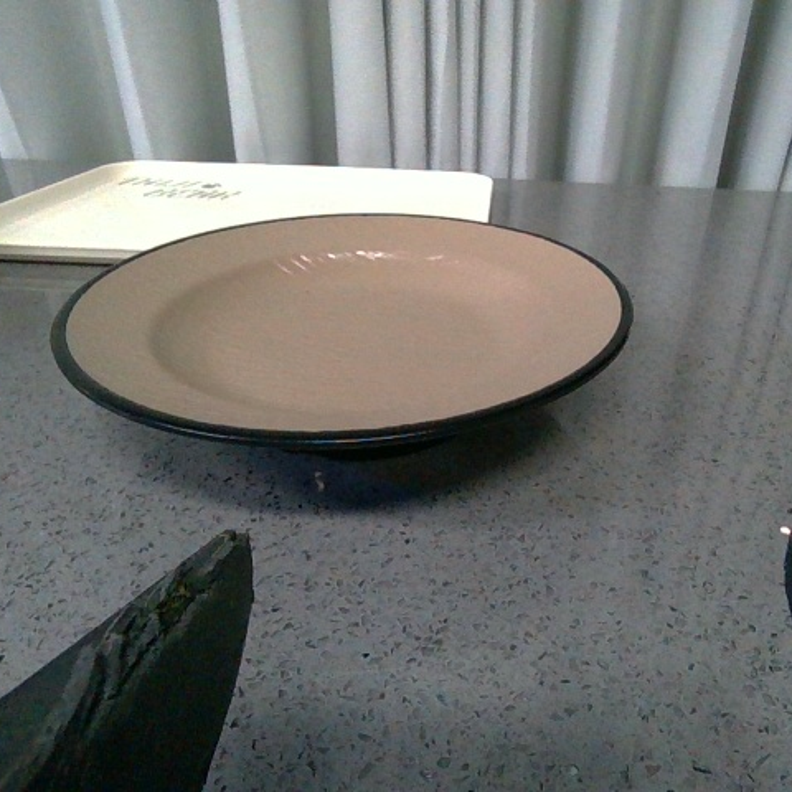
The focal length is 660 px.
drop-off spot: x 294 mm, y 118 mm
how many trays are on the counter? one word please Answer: one
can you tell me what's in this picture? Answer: a beige dish with a black rim sits on a speckled grey countertop, with a cream tray behind it, pale curtains in the background and dark gripper fingers at the edges.
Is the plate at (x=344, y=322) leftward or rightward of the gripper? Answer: Looks like left.
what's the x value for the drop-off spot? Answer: 294 mm
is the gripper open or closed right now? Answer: it's open
